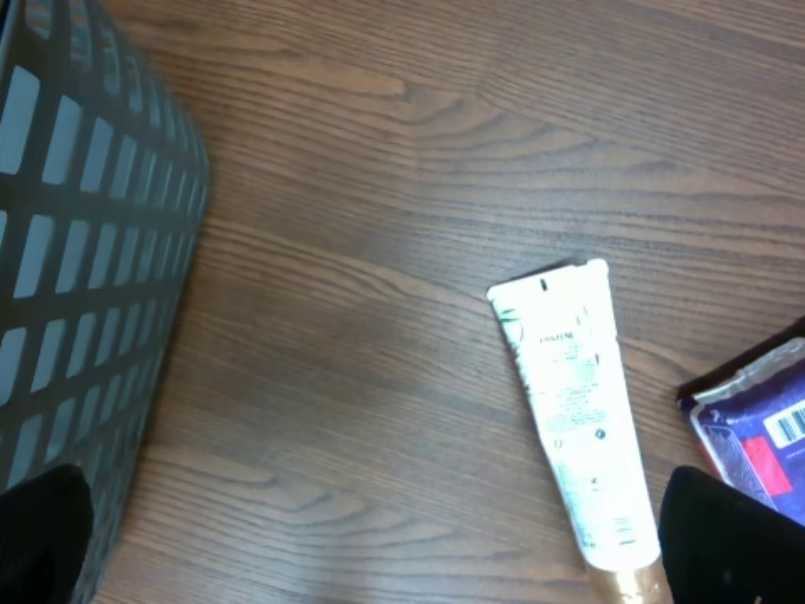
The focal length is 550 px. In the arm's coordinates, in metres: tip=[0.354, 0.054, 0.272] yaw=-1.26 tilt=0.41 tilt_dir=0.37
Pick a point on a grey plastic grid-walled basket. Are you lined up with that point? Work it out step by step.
Grey plastic grid-walled basket: pixel (59, 244)
Spot straight below the gripper: (376, 335)
Gap right in the picture ≈ -0.102 m
Gap up in the picture ≈ 0.049 m
Picture right, in the arm's axes = (cos(yaw), sin(yaw)) = (cos(-1.26), sin(-1.26)) = (0.306, -0.952)
Picture up, in the arm's axes = (-sin(yaw), cos(yaw)) = (0.952, 0.306)
Move = gap right × picture right + gap up × picture up = -0.102 × (0.306, -0.952) + 0.049 × (0.952, 0.306) = (0.015, 0.112) m
New position = tip + move = (0.354, 0.054) + (0.015, 0.112) = (0.369, 0.166) m
Length of the move = √(0.015² + 0.112²) = 0.113 m
Lined up (within 0.02 m)? 0.113 ≥ 0.02, so no
